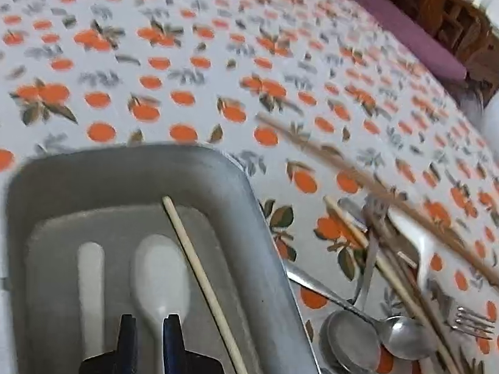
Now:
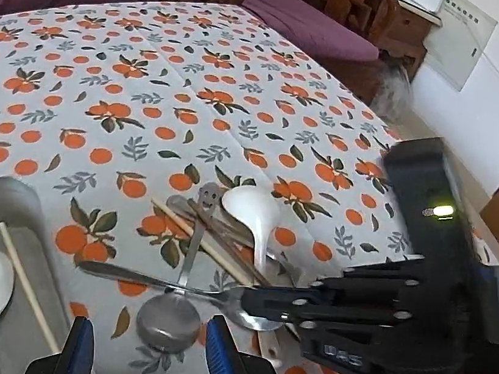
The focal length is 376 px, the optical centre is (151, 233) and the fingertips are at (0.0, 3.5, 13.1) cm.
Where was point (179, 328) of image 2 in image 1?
[364, 350]
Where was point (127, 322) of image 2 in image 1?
[312, 338]
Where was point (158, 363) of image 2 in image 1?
out of view
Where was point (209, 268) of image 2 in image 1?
[379, 285]
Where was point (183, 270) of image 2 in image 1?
[361, 285]
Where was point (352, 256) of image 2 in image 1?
[481, 289]
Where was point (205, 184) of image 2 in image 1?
[371, 191]
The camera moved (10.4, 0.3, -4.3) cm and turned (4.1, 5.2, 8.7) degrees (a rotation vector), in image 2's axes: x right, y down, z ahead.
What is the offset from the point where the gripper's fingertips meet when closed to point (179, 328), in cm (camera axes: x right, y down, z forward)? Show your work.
In image 1: (364, 350)
Lens distortion: too large to triangulate
Depth: about 24.1 cm
Right of the camera: about 1.9 cm
Down from the camera: about 6.2 cm
Offset = (right, down, depth) - fingertips = (1.9, 6.2, 24.1) - (0.0, 3.5, 13.1) = (1.9, 2.7, 11.0) cm
Between the fingers? no
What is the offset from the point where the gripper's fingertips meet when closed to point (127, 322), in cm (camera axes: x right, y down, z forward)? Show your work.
In image 1: (312, 338)
Lens distortion: too large to triangulate
Depth: about 25.3 cm
Right of the camera = (x - centre x) * depth / focal length = (127 - 151) * 25.3 / 376 = -1.6 cm
Down from the camera = (y - centre y) * depth / focal length = (322 - 233) * 25.3 / 376 = 6.0 cm
Offset = (right, down, depth) - fingertips = (-1.6, 6.0, 25.3) - (0.0, 3.5, 13.1) = (-1.6, 2.5, 12.2) cm
Between the fingers? no
